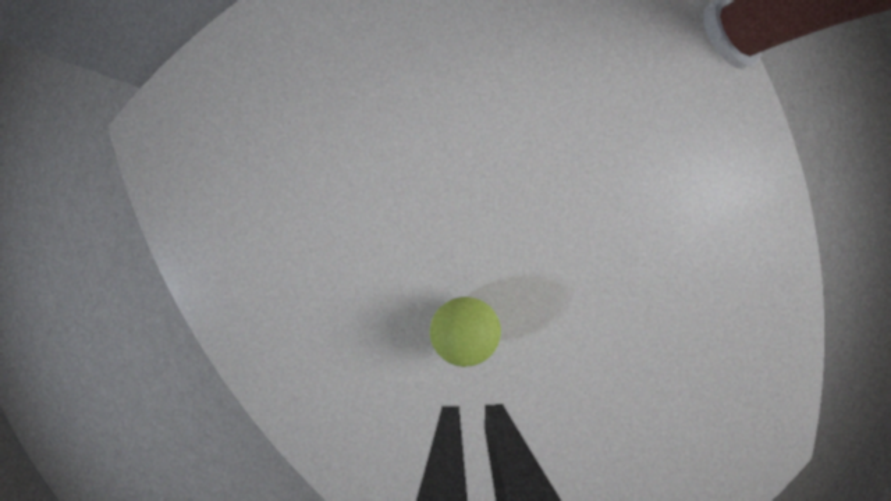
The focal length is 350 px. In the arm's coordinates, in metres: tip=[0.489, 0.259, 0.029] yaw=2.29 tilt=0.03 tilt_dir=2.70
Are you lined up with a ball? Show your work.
Ball: at (465, 331)
Spot straight below the gripper: (454, 320)
Offset right in the image ≈ 0.008 m
Offset up in the image ≈ -0.007 m
Image right, in the arm's axes = (cos(yaw), sin(yaw)) = (cos(2.29), sin(2.29)) = (-0.659, 0.752)
Image up, in the arm's axes = (-sin(yaw), cos(yaw)) = (-0.752, -0.659)
Move = offset right * image right + offset up * image up = 0.008 * (-0.659, 0.752) + (-0.007) * (-0.752, -0.659) = (0.000, 0.011) m
Goal = tip + move = (0.489, 0.259) + (0.000, 0.011) = (0.489, 0.270) m
Length of the move = sqrt(0.000^2 + 0.011^2) = 0.011 m
Lined up (within 0.02 m)? 0.011 < 0.02, so yes
